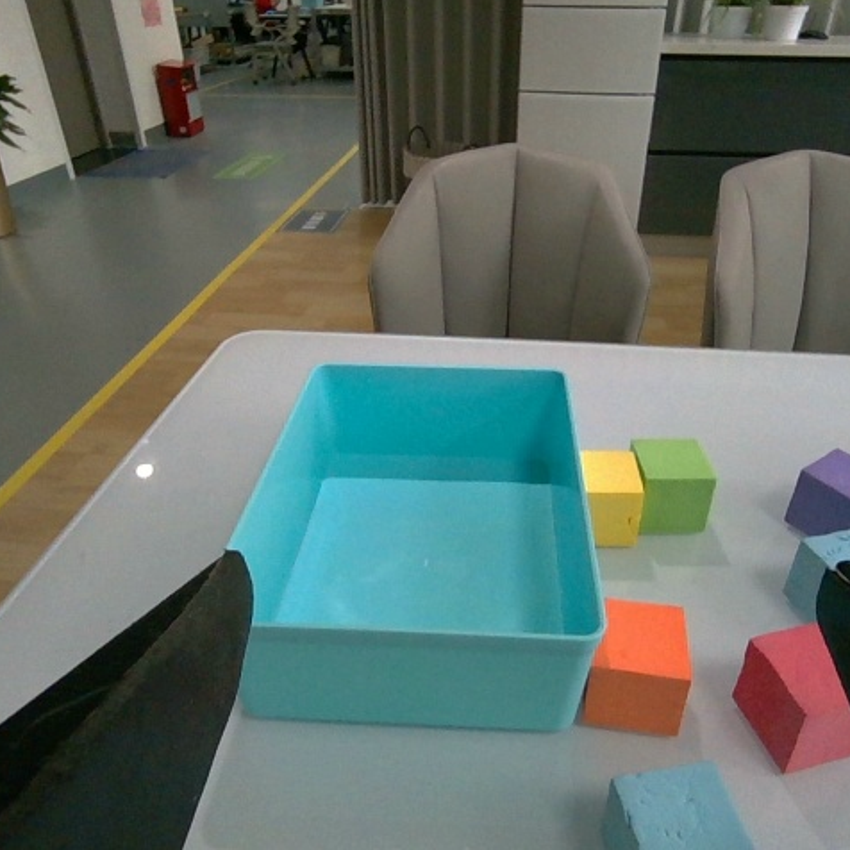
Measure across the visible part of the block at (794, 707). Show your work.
Physical span ≈ 8.2 cm
Edge pixels: (764, 634), (818, 764)
Span in the image = √((818 − 764)² + (764 − 634)²) = 141 px
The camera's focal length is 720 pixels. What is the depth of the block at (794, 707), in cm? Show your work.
Depth = focal length × physical span ÷ span in the image = 720 × 8.2 ÷ 141 = 41.9 cm
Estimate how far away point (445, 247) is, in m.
1.05
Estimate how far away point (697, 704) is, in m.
0.47
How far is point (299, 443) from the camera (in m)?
0.60
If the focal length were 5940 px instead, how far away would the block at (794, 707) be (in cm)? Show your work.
Depth = focal length × physical span ÷ span in the image = 5940 × 8.2 ÷ 141 = 345.4 cm
